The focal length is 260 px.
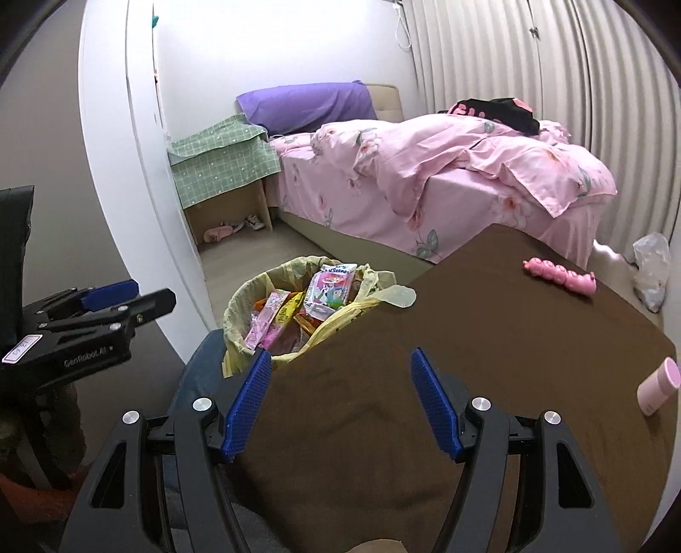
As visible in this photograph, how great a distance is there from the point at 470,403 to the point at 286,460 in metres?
0.180

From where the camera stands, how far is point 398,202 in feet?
2.259

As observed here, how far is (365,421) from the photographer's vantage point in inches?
8.29

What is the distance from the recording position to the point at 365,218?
3.143ft

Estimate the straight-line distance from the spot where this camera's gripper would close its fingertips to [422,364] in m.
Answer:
0.043

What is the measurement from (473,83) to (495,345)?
8.512ft

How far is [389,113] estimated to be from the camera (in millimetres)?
2082

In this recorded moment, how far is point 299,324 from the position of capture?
0.364 m

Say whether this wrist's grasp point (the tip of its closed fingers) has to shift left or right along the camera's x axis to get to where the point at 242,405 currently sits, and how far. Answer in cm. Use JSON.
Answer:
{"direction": "left", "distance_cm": 3.4}

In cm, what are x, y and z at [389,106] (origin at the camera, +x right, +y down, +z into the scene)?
(46.5, -172.3, 207.2)

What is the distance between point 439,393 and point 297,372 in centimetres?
19.6

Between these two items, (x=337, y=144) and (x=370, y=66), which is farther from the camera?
(x=370, y=66)

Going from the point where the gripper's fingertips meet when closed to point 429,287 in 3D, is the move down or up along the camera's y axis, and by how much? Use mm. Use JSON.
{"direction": "up", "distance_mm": 35}

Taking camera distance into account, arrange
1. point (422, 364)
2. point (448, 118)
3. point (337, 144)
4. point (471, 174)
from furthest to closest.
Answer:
point (337, 144)
point (448, 118)
point (471, 174)
point (422, 364)

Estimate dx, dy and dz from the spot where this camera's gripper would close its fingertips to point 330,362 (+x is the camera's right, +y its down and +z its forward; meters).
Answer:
(-0.011, 0.041, 0.134)

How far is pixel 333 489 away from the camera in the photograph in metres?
0.163

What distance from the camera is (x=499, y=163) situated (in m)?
0.459

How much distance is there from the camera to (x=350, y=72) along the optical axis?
1836 mm

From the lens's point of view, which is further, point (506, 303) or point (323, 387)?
point (506, 303)

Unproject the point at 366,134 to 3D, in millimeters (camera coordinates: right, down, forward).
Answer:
(76, -448, 683)

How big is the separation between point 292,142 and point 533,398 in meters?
1.682

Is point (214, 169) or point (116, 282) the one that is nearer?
point (116, 282)

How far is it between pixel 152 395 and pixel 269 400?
0.914 ft

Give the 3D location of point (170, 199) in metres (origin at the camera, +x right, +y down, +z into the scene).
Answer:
(-0.709, -0.362, 0.883)

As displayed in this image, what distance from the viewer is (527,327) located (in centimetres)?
27.0

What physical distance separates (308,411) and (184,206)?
1.603 metres

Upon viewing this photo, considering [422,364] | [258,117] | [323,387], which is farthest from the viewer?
[258,117]
